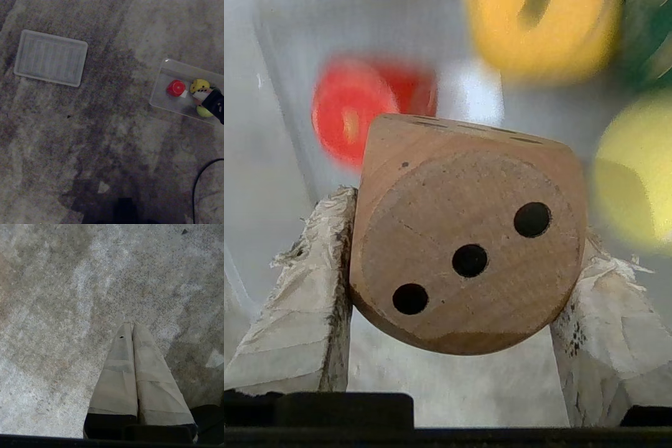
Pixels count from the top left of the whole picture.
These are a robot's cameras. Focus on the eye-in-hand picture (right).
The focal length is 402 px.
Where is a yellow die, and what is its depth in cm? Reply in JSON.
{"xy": [541, 31], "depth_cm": 13.6}
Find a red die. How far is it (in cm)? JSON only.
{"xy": [361, 106], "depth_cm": 17.9}
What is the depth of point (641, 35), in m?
0.127
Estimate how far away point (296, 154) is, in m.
0.268
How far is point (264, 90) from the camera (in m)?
0.257
